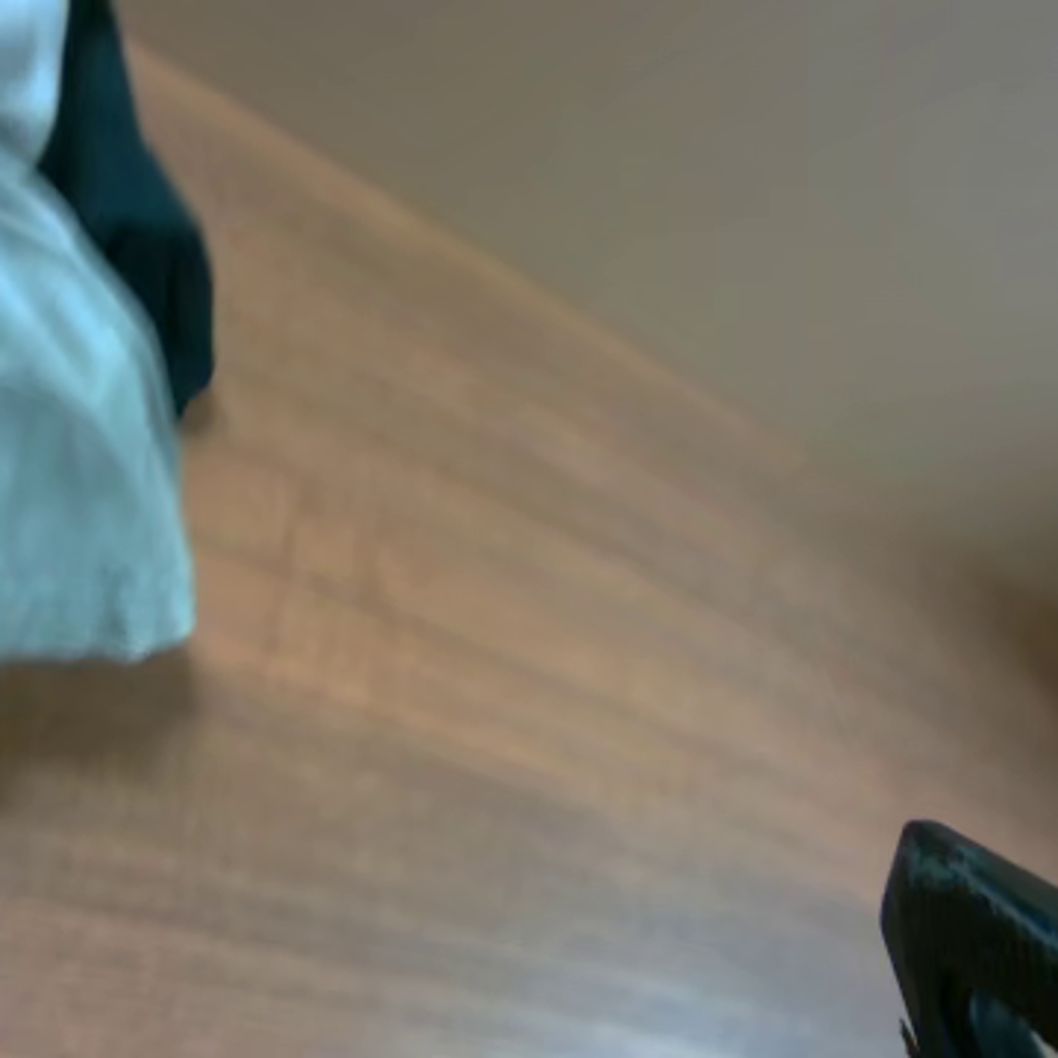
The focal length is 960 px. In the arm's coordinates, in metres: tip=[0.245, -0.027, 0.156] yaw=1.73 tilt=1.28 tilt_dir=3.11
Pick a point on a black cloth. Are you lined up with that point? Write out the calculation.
Black cloth: pixel (101, 171)
Going straight down, the gripper lands: below the image
Gap right in the image ~ -0.063 m
Gap up in the image ~ 0.251 m
Image right, in the arm's axes = (cos(yaw), sin(yaw)) = (cos(1.73), sin(1.73)) = (-0.159, 0.987)
Image up, in the arm's axes = (-sin(yaw), cos(yaw)) = (-0.987, -0.159)
Move = gap right * image right + gap up * image up = -0.063 * (-0.159, 0.987) + 0.251 * (-0.987, -0.159) = (-0.238, -0.102) m
New position = tip + move = (0.245, -0.027) + (-0.238, -0.102) = (0.007, -0.129) m
Length of the move = sqrt((-0.238)**2 + (-0.102)**2) = 0.259 m
Lined up (within 0.02 m)? 0.259 >= 0.02, so no
